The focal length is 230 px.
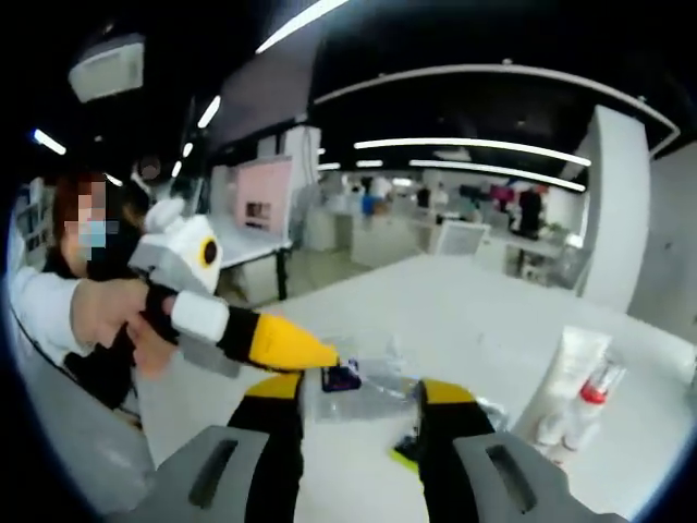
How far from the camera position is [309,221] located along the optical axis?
141.76 inches

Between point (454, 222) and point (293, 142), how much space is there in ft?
12.092

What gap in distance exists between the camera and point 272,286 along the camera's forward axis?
77.99 inches

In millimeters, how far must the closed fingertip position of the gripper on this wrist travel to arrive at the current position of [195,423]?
289

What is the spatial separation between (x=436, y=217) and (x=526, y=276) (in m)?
1.279

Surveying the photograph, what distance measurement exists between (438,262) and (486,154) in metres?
4.085

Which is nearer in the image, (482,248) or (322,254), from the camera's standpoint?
(482,248)

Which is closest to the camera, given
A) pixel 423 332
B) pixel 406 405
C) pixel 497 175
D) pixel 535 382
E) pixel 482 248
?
pixel 406 405

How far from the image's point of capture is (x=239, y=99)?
52.9 cm

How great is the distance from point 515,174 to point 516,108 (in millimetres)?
1546

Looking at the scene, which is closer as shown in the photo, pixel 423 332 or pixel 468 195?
pixel 423 332

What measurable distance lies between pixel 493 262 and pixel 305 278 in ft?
6.738

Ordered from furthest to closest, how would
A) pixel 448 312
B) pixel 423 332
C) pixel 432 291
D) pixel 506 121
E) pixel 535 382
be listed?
pixel 506 121, pixel 432 291, pixel 448 312, pixel 423 332, pixel 535 382

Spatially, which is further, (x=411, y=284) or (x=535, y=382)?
(x=411, y=284)

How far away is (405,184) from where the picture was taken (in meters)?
4.485

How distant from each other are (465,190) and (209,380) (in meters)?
4.808

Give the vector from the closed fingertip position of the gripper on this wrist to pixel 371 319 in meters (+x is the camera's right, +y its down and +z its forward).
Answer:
(0.011, 0.053, 0.393)

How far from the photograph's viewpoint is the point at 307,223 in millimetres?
3646

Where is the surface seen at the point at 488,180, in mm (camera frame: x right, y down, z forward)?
(2501, -1824, 3834)

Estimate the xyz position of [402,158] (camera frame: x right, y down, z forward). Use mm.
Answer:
(844, -2383, 4381)

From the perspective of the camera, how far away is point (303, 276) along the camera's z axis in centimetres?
269.6

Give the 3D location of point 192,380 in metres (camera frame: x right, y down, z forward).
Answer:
(-0.278, 0.178, 0.272)

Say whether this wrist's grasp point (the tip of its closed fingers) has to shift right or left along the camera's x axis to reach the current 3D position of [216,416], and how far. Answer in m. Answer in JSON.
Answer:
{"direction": "left", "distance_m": 0.211}

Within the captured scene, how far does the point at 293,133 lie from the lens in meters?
3.761

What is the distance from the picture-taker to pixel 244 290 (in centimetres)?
180.9

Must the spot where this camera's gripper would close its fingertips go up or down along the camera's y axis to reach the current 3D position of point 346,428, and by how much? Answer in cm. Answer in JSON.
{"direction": "down", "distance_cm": 14.3}

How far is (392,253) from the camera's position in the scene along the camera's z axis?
9.212 ft
